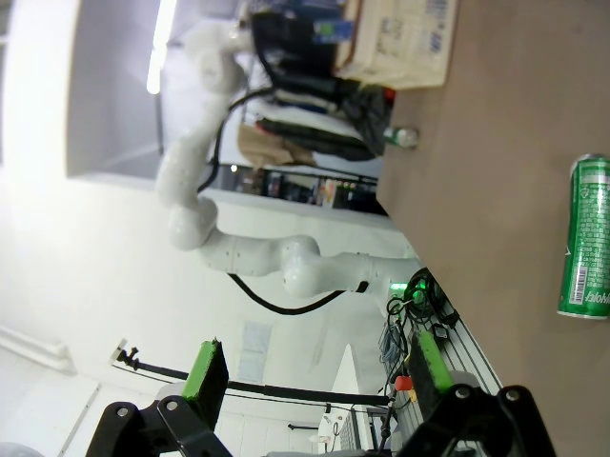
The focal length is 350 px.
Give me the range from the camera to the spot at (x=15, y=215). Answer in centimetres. 169.2 centimetres
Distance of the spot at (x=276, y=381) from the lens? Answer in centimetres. 183.7 centimetres
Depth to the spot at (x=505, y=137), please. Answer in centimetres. 42.2 centimetres
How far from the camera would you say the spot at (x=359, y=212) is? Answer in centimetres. 193.0 centimetres
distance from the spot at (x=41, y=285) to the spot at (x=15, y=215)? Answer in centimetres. 48.0 centimetres
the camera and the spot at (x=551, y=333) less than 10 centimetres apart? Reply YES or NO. NO
